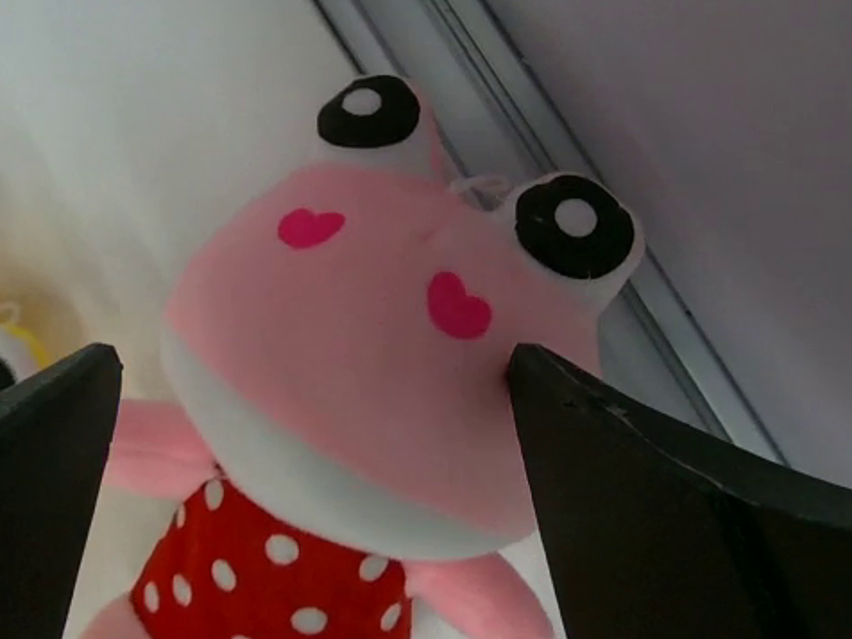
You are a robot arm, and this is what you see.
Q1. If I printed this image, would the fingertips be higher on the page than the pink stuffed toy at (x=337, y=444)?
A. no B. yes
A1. B.

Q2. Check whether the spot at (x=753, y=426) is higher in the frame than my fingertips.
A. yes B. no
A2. B.

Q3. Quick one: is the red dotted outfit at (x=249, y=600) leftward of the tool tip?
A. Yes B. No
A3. A.

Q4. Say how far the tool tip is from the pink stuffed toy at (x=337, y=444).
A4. 0.019 m

